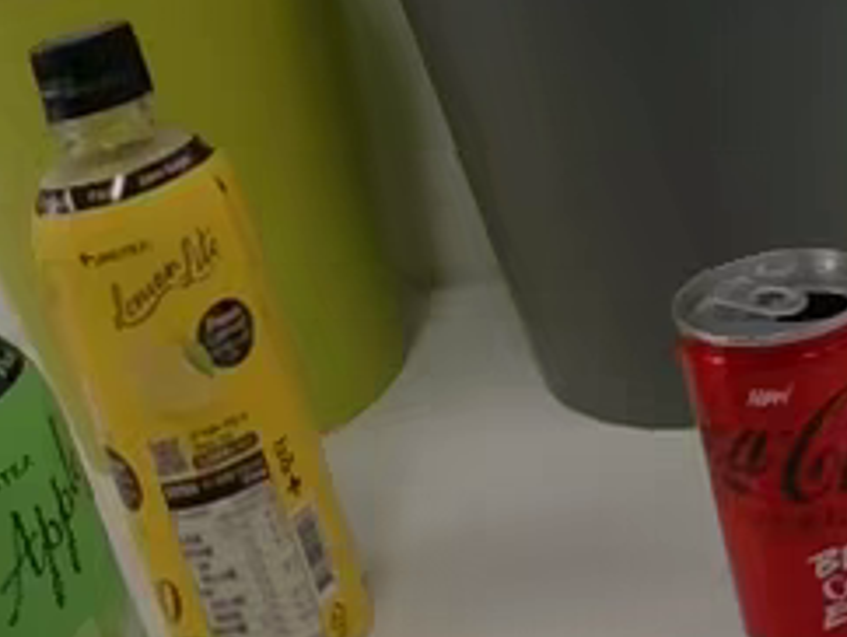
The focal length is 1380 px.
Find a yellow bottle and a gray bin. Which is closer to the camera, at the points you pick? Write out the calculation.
Yellow bottle: at (152, 271), depth ≈ 38.2 cm
Gray bin: at (638, 36), depth ≈ 45.6 cm
Depths: 38.2 < 45.6
Closer: yellow bottle
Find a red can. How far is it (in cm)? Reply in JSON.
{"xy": [796, 386], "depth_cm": 33.6}
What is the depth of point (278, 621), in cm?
41.3
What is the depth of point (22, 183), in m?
0.518
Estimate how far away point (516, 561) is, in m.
0.457
